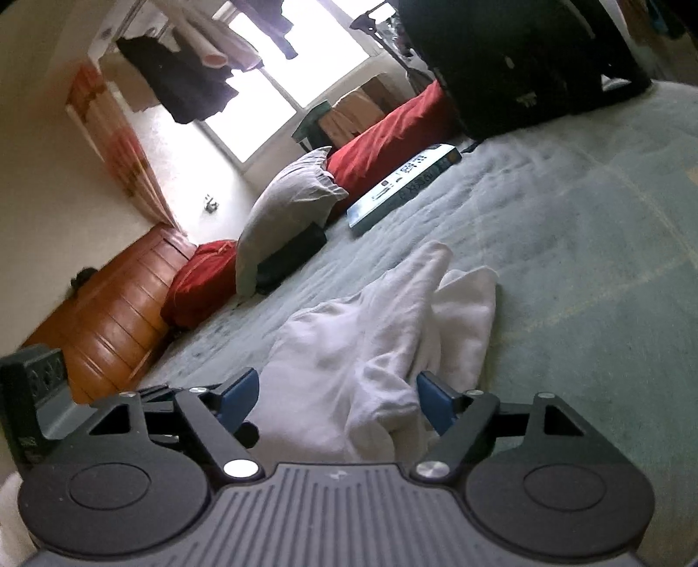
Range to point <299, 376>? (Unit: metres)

0.248 m

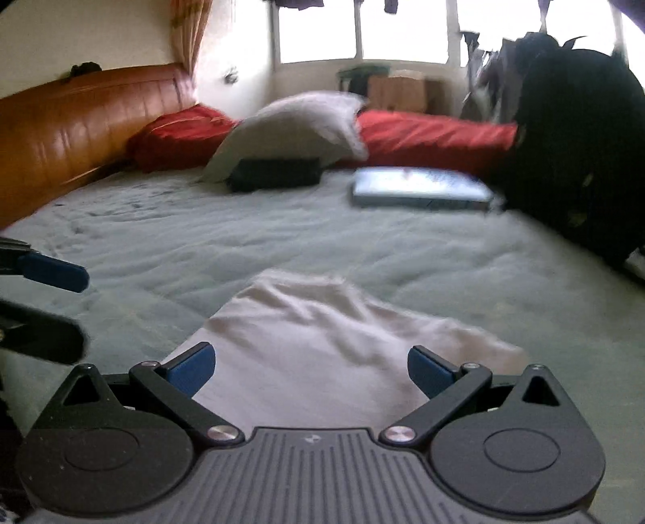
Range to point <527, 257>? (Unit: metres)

0.286 m

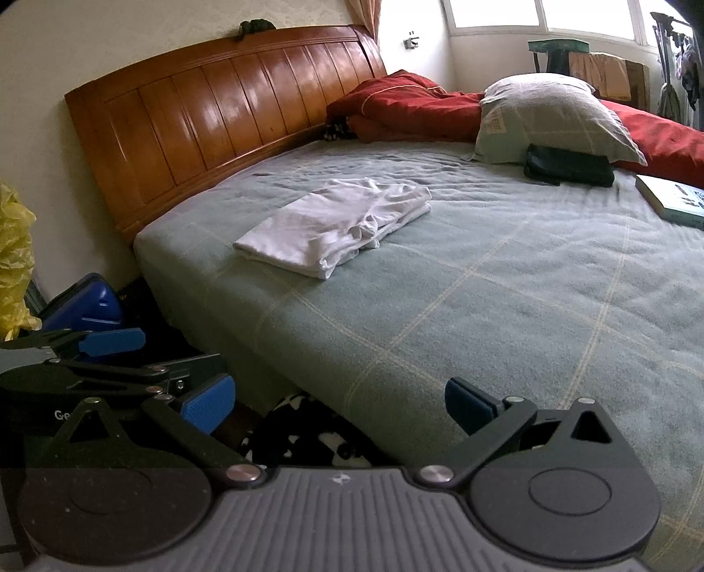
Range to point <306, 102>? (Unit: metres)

1.193 m

